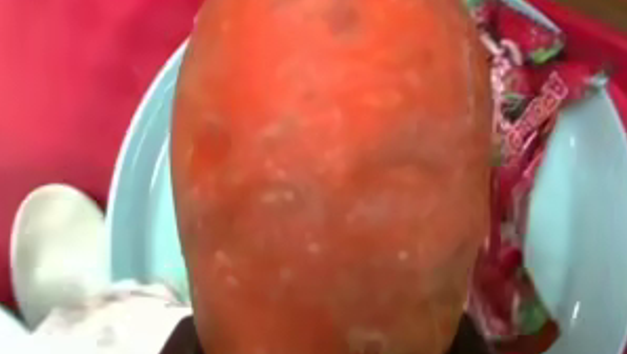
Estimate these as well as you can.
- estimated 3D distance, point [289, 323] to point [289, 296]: 0.3 centimeters.
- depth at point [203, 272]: 8.5 centimeters.
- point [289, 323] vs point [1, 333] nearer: Point [289, 323].
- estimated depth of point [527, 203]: 25.5 centimeters.
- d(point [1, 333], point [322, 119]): 15.9 centimeters.
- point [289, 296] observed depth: 7.9 centimeters.
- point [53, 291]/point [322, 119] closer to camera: Point [322, 119].
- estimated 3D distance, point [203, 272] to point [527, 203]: 19.3 centimeters.
